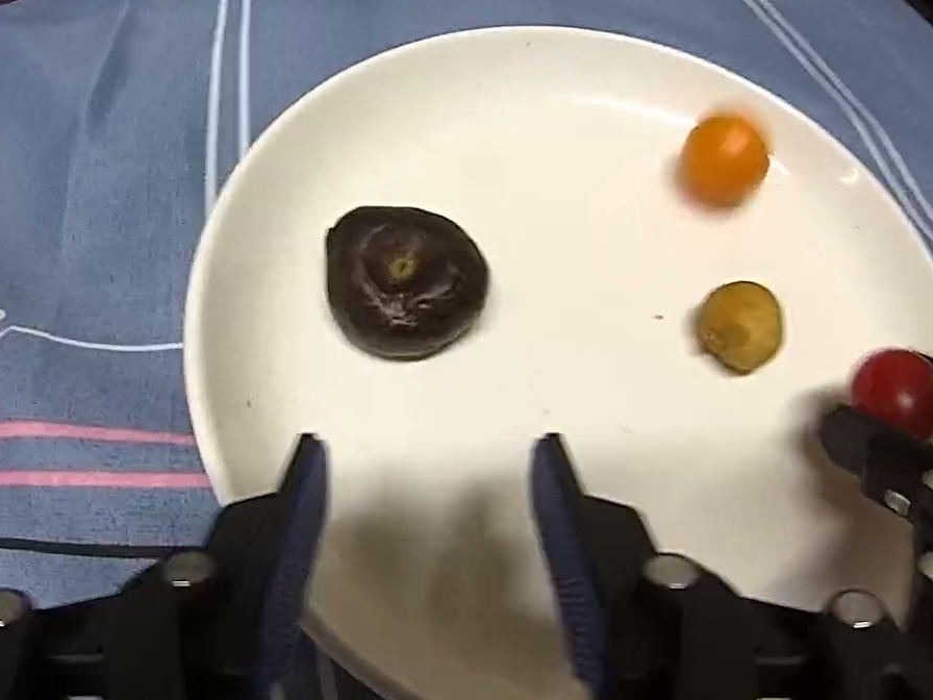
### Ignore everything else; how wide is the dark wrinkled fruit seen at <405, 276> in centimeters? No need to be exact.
4 centimeters

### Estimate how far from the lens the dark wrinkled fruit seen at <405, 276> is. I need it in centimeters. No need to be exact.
17 centimeters

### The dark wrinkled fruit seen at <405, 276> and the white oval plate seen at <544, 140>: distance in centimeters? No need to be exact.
10 centimeters

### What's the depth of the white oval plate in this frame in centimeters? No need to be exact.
24 centimeters

